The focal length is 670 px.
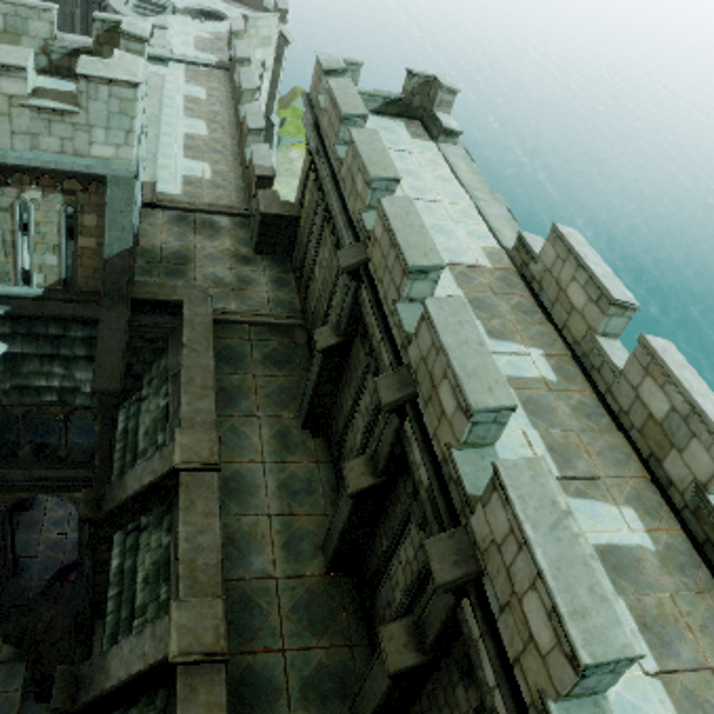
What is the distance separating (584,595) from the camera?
273 inches

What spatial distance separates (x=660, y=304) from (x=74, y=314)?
2530 inches

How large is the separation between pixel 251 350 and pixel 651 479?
10029mm

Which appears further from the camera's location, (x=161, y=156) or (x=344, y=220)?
(x=161, y=156)

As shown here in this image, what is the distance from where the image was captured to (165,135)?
990 inches

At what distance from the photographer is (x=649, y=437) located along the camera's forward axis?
1051 centimetres

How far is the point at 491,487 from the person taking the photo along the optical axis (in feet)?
26.7

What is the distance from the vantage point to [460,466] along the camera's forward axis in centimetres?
893

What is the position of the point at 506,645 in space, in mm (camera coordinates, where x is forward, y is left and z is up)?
(7779, -1593, -3030)

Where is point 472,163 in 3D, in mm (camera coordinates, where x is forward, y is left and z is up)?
(17668, -3099, 5279)

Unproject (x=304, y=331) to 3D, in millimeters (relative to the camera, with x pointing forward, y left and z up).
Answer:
(18262, 1447, 785)

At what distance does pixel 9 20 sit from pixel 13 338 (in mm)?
7475

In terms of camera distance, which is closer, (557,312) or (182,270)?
(557,312)

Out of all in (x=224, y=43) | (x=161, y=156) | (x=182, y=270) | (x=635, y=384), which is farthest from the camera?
(x=224, y=43)

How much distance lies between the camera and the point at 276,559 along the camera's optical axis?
13.3m

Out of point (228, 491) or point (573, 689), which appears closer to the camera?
point (573, 689)

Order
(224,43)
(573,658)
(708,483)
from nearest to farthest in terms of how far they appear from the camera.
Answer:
(573,658)
(708,483)
(224,43)

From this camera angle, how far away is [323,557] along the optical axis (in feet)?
44.5

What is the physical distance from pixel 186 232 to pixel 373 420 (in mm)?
10433

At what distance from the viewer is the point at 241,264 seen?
1972 centimetres

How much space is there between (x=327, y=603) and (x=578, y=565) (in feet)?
22.3

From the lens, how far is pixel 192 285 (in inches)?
689

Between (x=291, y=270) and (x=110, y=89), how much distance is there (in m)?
8.35
